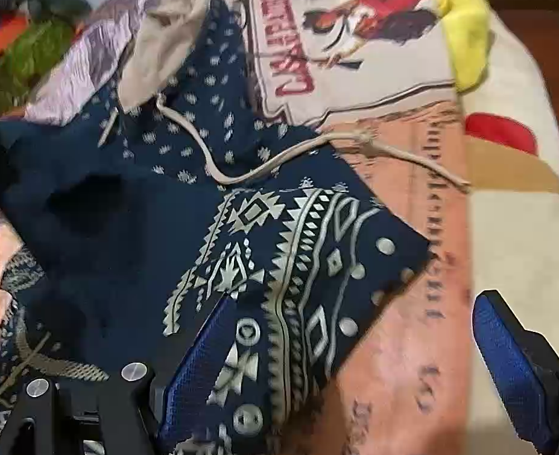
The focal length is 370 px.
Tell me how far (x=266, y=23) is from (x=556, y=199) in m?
0.367

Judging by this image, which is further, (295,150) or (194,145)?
(194,145)

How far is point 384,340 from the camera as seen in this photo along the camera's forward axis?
0.169 metres

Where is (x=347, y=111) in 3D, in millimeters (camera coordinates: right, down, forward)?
(50, -88, 270)

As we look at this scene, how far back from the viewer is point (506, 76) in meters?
0.339

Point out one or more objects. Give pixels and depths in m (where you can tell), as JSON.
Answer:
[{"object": "beige-lined hood", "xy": [162, 40], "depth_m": 0.334}, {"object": "navy hoodie", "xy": [140, 221]}, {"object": "pale drawstring", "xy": [290, 155], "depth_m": 0.235}]

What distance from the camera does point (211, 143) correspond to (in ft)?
0.996

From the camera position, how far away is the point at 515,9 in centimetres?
114.1

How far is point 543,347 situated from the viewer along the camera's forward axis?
0.072 meters

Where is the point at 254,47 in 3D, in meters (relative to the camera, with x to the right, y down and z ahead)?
(-0.034, -0.193, 0.372)

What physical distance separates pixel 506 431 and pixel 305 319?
0.364 feet

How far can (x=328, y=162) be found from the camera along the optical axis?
8.83 inches

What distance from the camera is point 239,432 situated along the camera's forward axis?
14.3 centimetres

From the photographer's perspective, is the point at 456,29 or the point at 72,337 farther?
the point at 456,29

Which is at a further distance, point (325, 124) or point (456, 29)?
point (456, 29)

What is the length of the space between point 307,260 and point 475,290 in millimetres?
86

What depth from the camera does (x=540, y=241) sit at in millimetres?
175

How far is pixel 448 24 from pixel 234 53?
22.9cm
